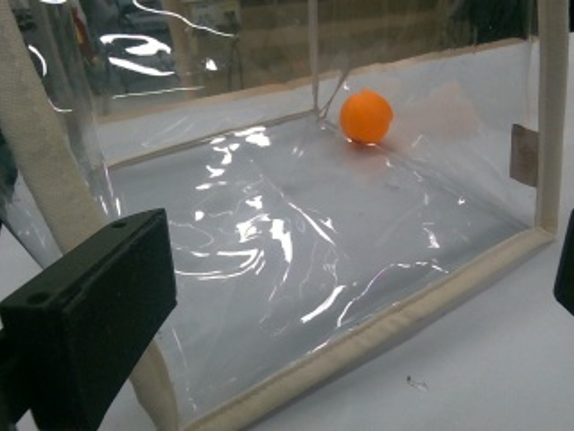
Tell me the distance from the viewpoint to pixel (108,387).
2.7in
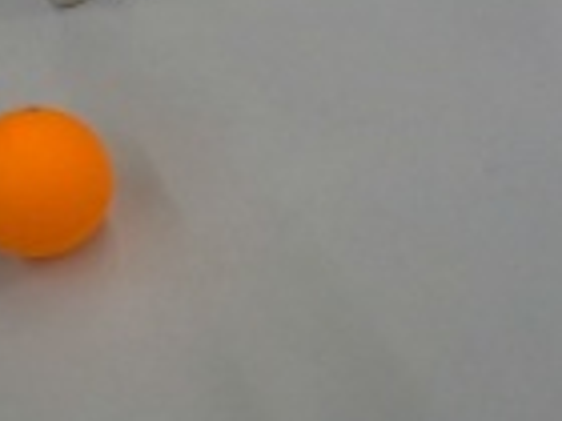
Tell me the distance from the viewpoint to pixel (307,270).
9.5in
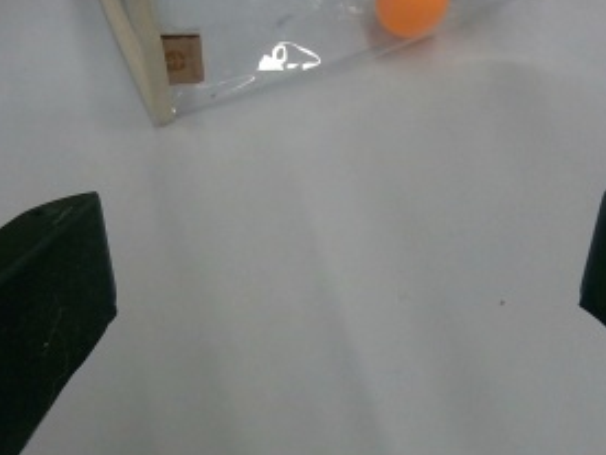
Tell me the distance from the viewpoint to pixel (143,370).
8.9in
